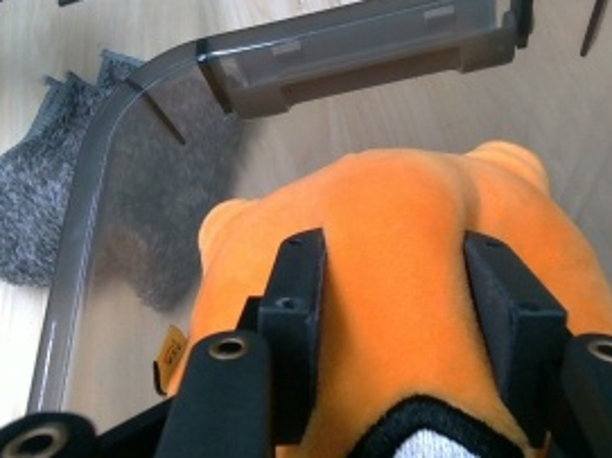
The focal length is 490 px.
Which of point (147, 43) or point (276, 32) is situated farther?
point (147, 43)

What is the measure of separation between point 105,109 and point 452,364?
118mm

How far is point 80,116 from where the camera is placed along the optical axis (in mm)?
312

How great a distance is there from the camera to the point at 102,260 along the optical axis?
12.4 centimetres

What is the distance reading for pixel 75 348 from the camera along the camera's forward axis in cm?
11.1

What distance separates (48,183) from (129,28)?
18.0 centimetres

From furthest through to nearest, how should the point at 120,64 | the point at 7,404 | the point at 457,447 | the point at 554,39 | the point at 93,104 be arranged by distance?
1. the point at 120,64
2. the point at 93,104
3. the point at 7,404
4. the point at 554,39
5. the point at 457,447

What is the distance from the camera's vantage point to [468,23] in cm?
14.2

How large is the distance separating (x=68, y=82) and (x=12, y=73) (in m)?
0.109

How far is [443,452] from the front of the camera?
0.245 feet

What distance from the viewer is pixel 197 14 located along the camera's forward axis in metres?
0.368

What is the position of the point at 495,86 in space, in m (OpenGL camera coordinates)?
(0.108, 0.081, -0.272)

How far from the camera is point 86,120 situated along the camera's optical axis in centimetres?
30.8

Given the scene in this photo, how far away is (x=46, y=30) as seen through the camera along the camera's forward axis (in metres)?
0.405

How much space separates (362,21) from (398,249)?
0.076m

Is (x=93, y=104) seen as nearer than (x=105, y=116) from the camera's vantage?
No

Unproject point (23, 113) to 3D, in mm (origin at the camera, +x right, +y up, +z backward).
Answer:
(-200, 82, -363)

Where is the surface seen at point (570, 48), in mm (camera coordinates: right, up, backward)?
(78, 54, -140)

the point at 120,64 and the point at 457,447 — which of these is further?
the point at 120,64

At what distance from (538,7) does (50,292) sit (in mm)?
149

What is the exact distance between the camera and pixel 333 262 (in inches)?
4.25

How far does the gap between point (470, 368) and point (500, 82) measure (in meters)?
0.235

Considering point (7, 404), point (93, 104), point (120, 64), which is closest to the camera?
point (7, 404)
